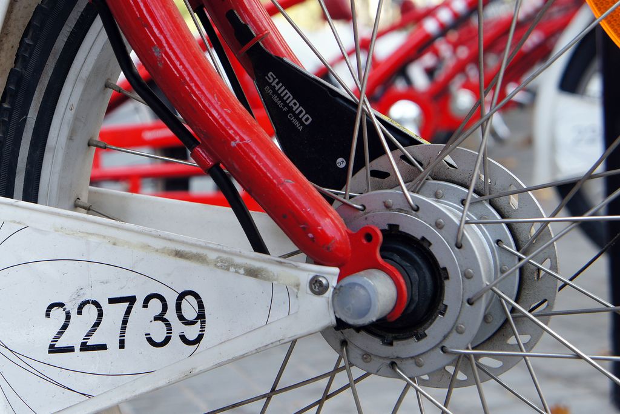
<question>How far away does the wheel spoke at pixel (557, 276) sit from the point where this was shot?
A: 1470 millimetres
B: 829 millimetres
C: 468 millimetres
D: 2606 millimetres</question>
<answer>C</answer>
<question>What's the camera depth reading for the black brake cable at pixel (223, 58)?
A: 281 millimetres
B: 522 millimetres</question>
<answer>B</answer>
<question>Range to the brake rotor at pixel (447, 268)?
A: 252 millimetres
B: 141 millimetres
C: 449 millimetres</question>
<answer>C</answer>
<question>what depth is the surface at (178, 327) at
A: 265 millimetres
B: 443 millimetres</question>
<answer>B</answer>
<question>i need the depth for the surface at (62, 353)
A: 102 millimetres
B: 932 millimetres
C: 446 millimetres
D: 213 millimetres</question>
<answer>C</answer>
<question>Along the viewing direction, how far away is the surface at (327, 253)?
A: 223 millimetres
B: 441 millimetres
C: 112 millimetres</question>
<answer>B</answer>
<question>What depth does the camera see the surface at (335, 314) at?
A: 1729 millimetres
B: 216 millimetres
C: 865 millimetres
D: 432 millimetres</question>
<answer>D</answer>
